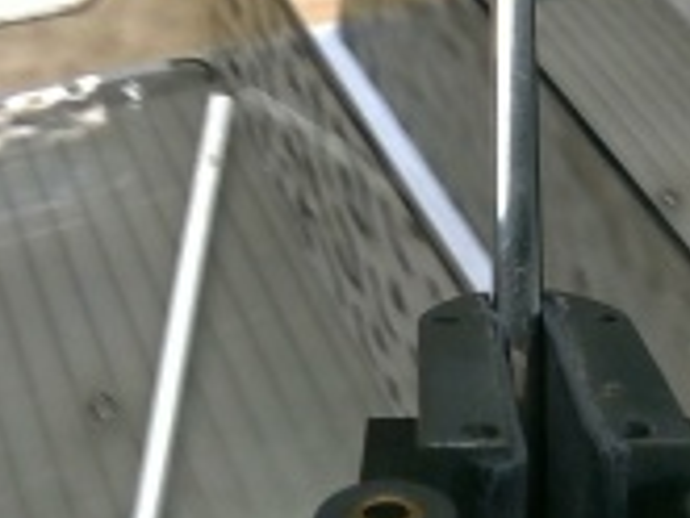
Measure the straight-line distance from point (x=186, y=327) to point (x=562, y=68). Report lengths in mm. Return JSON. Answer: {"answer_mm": 188}
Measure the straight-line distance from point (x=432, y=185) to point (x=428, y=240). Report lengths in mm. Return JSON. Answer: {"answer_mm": 115}
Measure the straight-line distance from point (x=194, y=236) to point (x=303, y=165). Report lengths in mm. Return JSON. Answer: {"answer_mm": 41}
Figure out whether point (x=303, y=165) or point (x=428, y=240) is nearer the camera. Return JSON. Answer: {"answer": "point (x=428, y=240)"}
